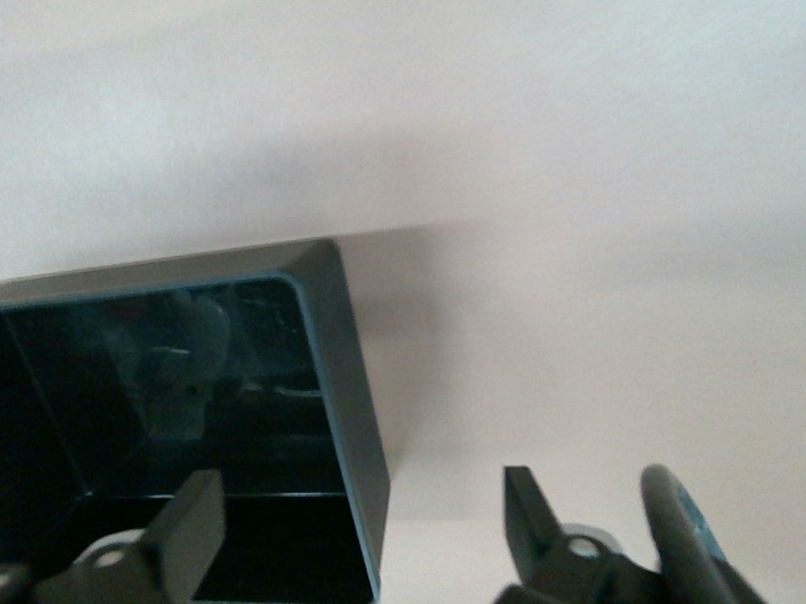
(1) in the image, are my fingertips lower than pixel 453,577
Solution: no
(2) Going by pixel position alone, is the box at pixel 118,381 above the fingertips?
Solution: yes
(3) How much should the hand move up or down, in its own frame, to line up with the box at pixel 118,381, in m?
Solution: down 0.041 metres
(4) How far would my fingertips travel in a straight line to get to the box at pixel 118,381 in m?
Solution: 0.326 metres
